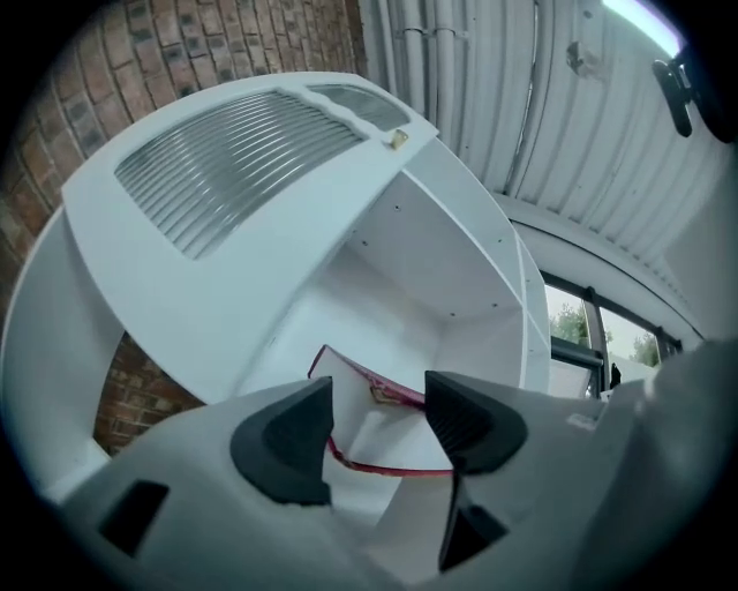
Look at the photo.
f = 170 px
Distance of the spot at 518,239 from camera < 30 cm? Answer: No.
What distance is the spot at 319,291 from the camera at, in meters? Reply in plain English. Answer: The range from the camera to the spot at 319,291 is 0.376 m.
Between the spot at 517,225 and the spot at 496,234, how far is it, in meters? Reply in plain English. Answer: The Euclidean distance from the spot at 496,234 to the spot at 517,225 measures 0.953 m.
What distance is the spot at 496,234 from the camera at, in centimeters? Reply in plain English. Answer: In this image, the depth of the spot at 496,234 is roughly 52.3 cm.
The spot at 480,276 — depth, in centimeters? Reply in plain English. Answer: From where the picture was taken, the spot at 480,276 is about 32.4 cm away.
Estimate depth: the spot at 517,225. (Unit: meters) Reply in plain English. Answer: Measured from the camera, the spot at 517,225 is 1.087 m away.
